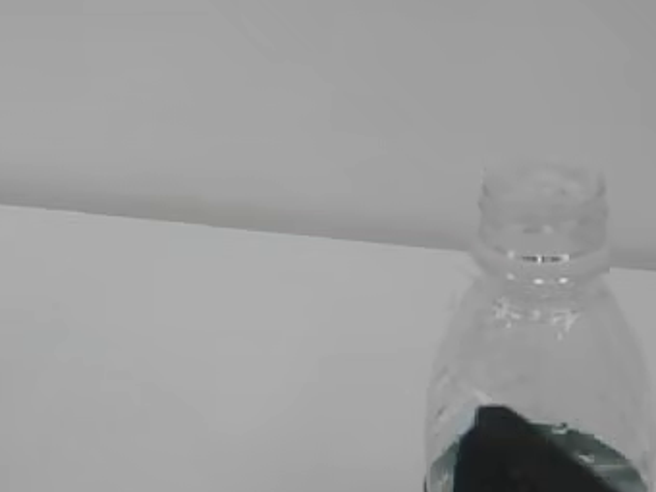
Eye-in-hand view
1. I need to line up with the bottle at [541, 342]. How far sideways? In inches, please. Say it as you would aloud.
Right: three inches
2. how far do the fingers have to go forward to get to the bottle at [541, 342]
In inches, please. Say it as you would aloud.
Four inches
